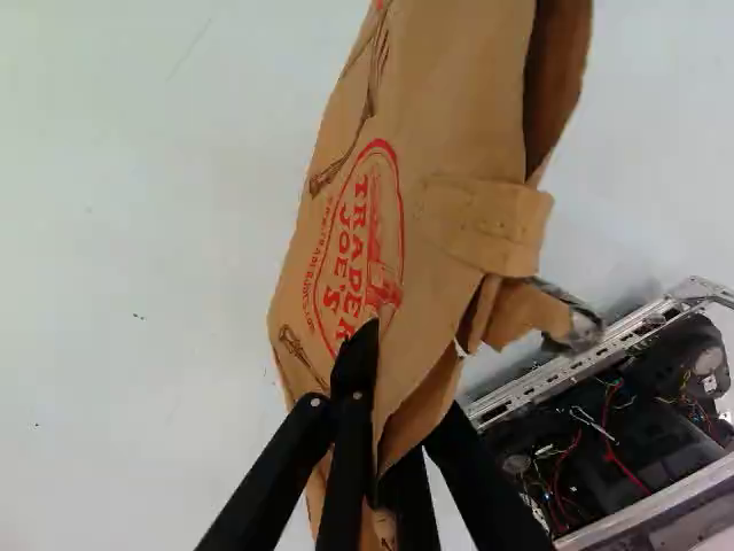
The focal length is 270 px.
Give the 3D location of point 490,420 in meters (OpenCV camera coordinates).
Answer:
(0.226, 0.270, 0.544)

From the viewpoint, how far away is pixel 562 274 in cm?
54.2

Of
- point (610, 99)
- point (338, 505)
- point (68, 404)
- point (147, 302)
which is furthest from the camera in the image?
point (68, 404)

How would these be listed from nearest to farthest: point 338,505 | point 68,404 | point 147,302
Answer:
point 338,505 → point 147,302 → point 68,404

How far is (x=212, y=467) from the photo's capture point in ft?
2.331

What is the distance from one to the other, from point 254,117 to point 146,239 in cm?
29.0

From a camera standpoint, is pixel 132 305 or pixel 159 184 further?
pixel 132 305

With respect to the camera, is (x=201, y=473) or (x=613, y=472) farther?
(x=201, y=473)

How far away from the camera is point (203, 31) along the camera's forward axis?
0.374 meters

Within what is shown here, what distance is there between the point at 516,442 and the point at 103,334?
0.850 m

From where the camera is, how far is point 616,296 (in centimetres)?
56.7

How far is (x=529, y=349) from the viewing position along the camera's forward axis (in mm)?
596

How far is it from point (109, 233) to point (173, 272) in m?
0.121

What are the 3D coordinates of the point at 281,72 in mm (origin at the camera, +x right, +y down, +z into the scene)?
(-141, -313, 398)

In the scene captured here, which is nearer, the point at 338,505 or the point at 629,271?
the point at 338,505

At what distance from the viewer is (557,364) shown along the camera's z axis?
53.8cm

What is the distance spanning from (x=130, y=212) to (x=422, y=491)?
2.000 feet

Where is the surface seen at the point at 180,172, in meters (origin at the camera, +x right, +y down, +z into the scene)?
(-0.322, -0.185, 0.443)

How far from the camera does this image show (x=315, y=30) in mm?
381

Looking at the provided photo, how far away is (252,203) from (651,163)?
27.64 inches

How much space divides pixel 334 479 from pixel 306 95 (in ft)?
1.589

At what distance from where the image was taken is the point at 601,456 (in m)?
0.460

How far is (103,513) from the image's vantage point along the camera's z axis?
30.55 inches
